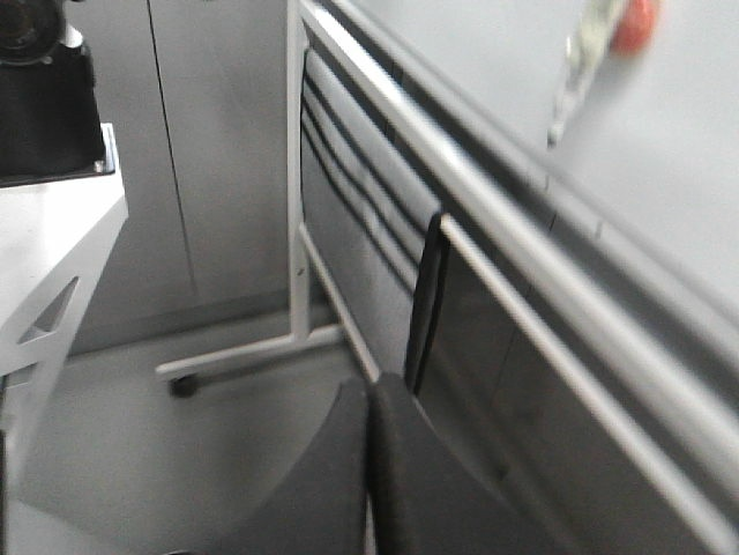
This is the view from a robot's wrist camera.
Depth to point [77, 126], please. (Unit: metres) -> About 0.387 meters.
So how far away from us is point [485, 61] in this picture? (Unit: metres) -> About 0.350 meters.
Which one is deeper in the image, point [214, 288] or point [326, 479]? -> Point [214, 288].
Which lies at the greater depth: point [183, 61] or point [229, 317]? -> Point [229, 317].
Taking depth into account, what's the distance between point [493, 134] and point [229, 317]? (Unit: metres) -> About 0.805 meters.
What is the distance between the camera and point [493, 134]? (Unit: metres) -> About 0.355 meters.
